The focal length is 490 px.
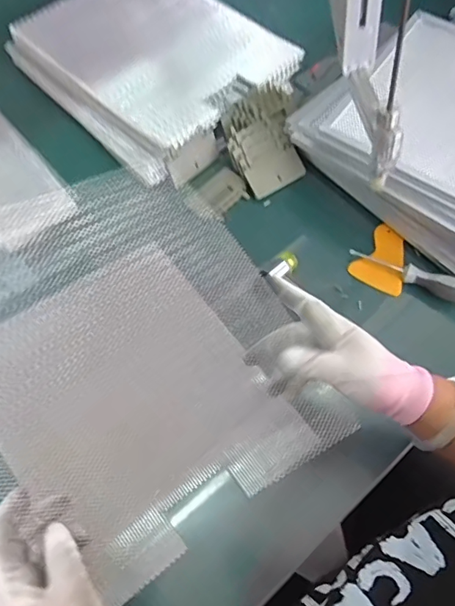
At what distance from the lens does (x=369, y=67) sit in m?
0.29

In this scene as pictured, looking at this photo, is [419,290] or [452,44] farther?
[452,44]

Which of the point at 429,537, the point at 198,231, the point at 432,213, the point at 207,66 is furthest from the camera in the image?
the point at 207,66

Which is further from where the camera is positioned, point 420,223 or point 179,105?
point 179,105

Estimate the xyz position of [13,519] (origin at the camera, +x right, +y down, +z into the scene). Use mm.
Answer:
(-153, 158, 353)

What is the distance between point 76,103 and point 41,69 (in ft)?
0.25

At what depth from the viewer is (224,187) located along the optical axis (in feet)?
2.25

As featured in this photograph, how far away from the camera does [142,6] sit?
80.0cm

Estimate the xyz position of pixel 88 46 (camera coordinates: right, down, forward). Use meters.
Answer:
(-0.207, -0.386, 0.793)

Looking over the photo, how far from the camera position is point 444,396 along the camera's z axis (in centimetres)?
42.7

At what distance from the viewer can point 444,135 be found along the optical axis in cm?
80.6

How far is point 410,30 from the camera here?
728 millimetres

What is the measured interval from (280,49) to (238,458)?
1.888 feet

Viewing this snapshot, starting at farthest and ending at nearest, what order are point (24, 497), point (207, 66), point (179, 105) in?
point (207, 66) > point (179, 105) > point (24, 497)

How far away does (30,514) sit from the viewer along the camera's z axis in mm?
362

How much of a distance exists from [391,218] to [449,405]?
0.952 ft

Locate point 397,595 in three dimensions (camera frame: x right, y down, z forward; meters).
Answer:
(0.109, 0.188, 0.292)

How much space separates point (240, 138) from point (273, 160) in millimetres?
53

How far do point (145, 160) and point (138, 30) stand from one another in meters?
0.26

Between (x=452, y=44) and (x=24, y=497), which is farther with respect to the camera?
(x=452, y=44)

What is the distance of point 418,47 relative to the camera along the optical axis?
740 mm

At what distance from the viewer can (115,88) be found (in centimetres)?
71.9

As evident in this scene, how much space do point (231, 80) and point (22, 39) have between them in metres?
0.31
